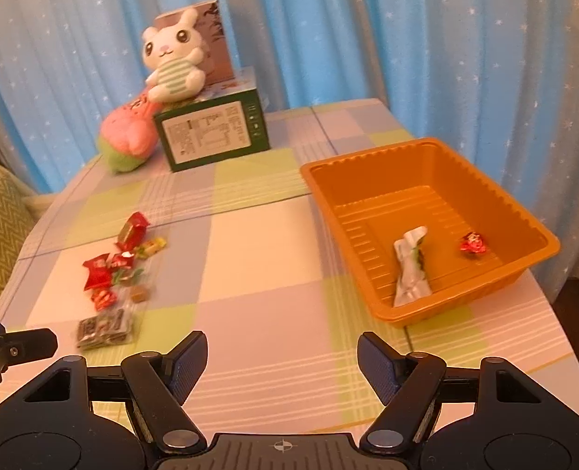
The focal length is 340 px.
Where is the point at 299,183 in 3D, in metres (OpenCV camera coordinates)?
(0.015, -0.081, 0.552)

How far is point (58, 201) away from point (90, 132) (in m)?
0.55

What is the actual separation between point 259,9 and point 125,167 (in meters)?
0.49

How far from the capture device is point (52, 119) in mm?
1107

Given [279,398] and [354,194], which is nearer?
[279,398]

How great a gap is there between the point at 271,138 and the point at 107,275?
42.6 cm

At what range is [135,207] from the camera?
58.6 centimetres

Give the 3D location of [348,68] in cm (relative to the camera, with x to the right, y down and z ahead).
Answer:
(15.8, -44.1, 84.6)

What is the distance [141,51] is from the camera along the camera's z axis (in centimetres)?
89.4

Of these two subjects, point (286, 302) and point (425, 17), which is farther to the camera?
point (425, 17)

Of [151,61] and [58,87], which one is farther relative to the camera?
[58,87]

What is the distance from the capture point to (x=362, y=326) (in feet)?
1.09

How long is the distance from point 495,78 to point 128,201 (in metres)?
0.93

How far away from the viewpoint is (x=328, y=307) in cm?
36.0

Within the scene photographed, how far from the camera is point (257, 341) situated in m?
0.34

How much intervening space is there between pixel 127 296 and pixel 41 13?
1.12 m

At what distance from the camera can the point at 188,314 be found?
383 mm

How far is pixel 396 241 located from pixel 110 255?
416mm

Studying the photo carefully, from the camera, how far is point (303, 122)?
29.85 inches

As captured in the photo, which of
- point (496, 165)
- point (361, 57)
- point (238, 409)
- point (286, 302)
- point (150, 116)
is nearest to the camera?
point (238, 409)

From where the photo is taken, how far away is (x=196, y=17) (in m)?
0.59

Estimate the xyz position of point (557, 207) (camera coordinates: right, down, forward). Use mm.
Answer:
(889, -104, 913)

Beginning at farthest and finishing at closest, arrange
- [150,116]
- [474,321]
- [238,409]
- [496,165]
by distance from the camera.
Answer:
1. [496,165]
2. [150,116]
3. [474,321]
4. [238,409]
